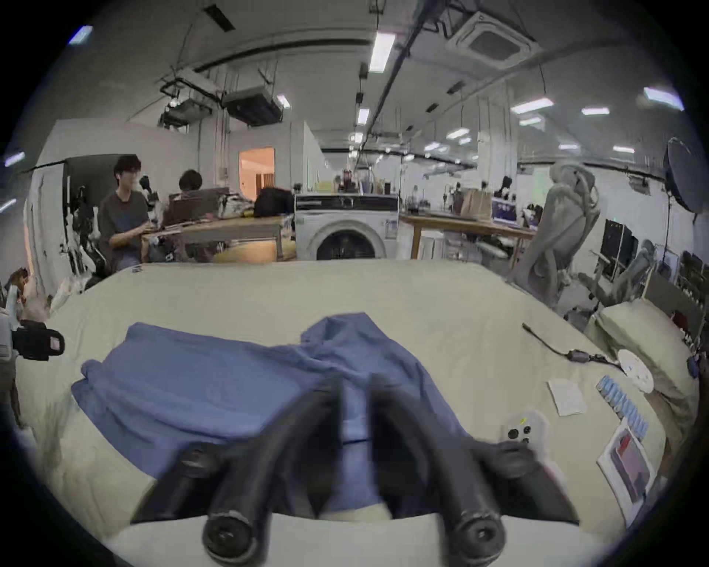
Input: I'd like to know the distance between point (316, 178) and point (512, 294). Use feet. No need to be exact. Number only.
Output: 24
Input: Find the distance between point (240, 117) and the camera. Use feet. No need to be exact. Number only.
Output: 12
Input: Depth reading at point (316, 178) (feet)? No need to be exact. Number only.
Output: 22
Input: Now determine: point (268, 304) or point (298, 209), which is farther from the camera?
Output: point (298, 209)
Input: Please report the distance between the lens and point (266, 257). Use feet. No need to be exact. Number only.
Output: 4
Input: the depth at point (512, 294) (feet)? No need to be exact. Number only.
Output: 2
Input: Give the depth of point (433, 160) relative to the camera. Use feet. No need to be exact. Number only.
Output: 21
